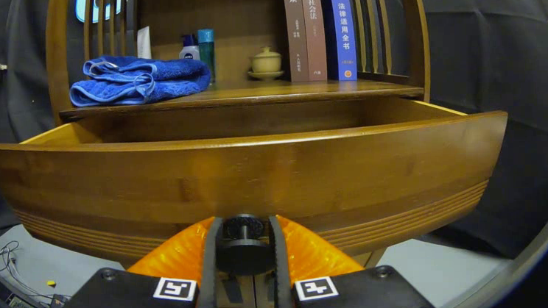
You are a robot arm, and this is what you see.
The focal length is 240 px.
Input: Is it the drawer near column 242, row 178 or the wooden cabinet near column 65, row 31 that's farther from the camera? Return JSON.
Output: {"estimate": "wooden cabinet"}
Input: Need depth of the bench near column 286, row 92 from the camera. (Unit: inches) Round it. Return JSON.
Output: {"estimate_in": 12}
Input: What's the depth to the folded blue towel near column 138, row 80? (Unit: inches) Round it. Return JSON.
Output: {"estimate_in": 10}
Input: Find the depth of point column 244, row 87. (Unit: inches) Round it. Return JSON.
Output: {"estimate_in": 15}
